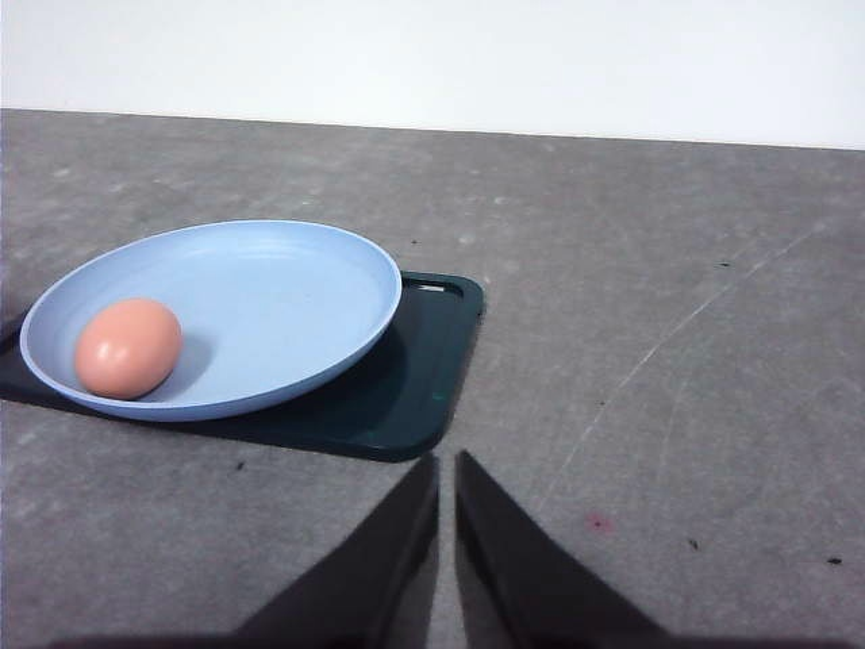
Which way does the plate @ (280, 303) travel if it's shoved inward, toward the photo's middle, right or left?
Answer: right
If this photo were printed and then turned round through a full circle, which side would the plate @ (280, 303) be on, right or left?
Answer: left
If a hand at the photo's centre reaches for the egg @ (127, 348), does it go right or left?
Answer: left
